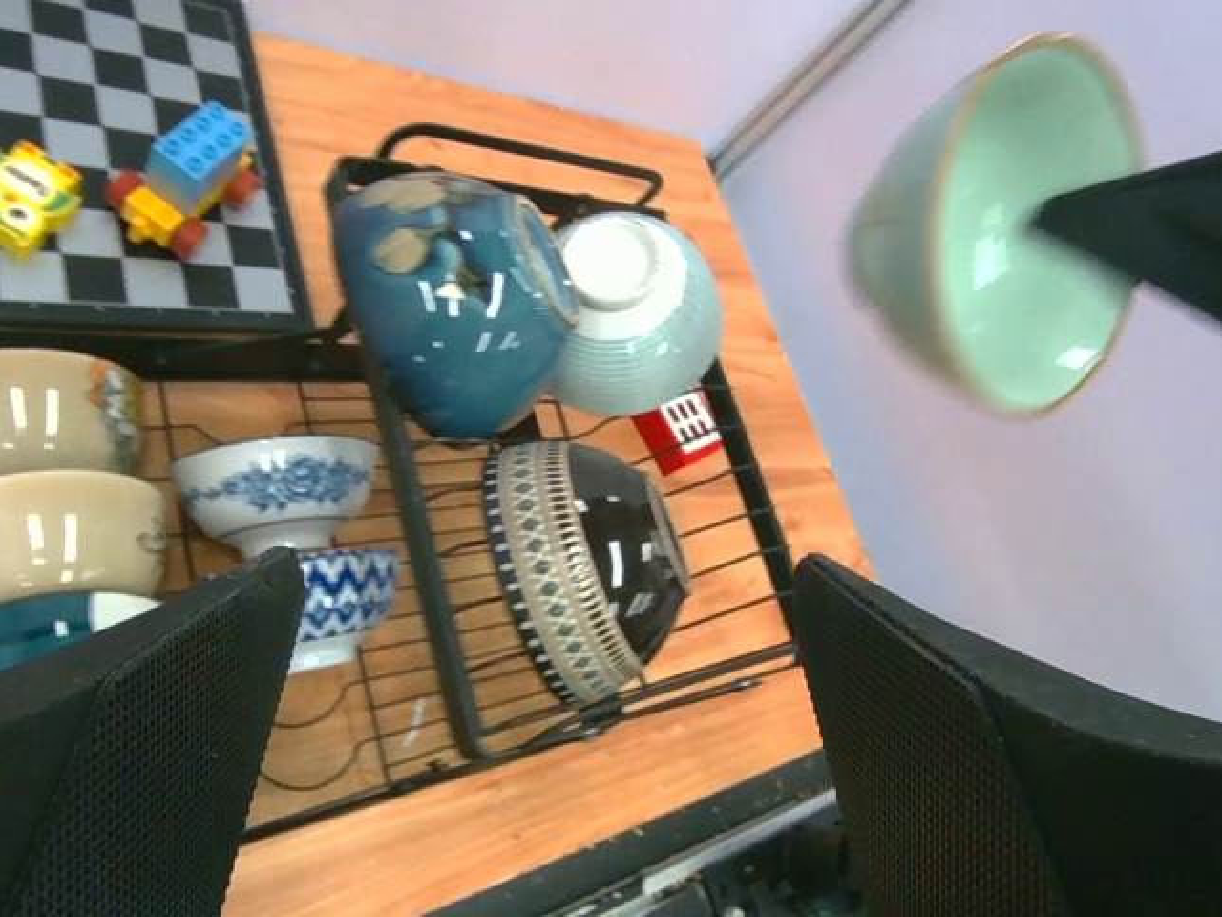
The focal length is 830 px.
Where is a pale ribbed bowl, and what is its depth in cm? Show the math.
Location: (640, 316)
Opposite edges: (635, 413), (643, 214)
Size in the image = sqrt((643 - 635)**2 + (413 - 214)**2) = 199 px
Real size ~ 9.6 cm
Depth = focal length * real size / size in the image = 830 * 9.6 / 199 = 40.0 cm
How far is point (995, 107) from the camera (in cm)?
26.9
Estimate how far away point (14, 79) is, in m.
0.54
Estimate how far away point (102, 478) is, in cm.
38.0
